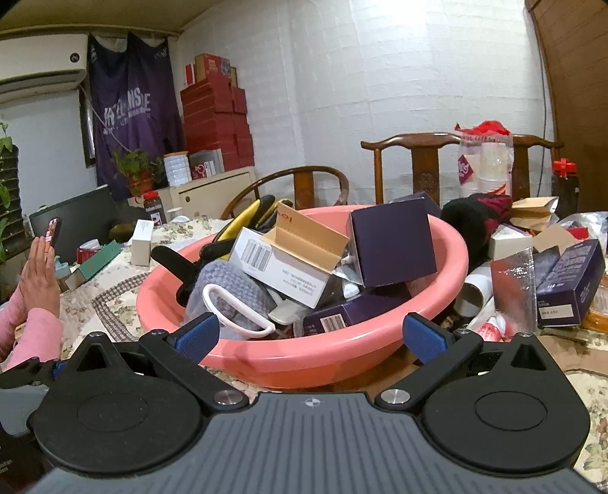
the depth at the spot at pixel (350, 79) (meters)? Answer: 1.34
how far the spot at pixel (350, 79) from the spot at pixel (286, 68)
(Unit: meters) Answer: 0.42
How far away does the spot at pixel (271, 98) sit from the point where this was shot (meters)? Answer: 1.59
what is distance of the spot at pixel (433, 122) to the camera
(Unit: meters) Answer: 1.25
Depth check: which is nearer the camera, the spot at pixel (286, 68) or the spot at pixel (196, 222)? Answer: spot at pixel (196, 222)
Looking at this photo, what's the depth of the spot at pixel (462, 113) (meters)? Answer: 1.18
